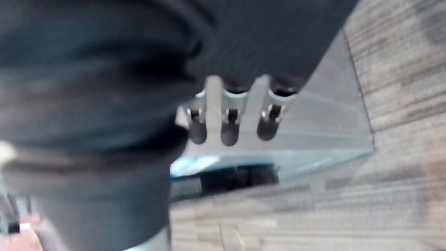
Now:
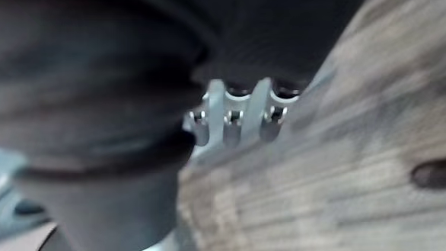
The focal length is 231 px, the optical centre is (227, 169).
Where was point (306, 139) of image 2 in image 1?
[338, 196]
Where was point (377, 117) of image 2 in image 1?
[408, 196]
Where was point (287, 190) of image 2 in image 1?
[310, 235]
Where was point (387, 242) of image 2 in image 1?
out of view
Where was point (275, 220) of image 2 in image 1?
out of view
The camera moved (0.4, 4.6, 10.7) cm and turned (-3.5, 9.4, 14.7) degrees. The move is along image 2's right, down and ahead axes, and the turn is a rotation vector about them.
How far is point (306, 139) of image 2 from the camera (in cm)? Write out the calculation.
Same point in image 1: (338, 196)
Lens distortion: small
Corrected for the turn = (338, 196) rotated by (3.5, -9.4, -14.7) degrees = (296, 158)
Parallax in y = 158 - 139 = 19 px
Pixels from centre = 158 - 169 = -11 px
Depth = (focal length · move down - pixels from centre · move ahead) / parallax = (231 · 4.6 - (-11) · 10.7) / 19 = (1062.6 - (-117.7)) / 19 = 1180.3 / 19 = 62.1 cm
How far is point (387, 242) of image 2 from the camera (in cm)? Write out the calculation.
Same point in image 1: out of view, so can't triangulate
Estimated depth ≈ 60.3 cm
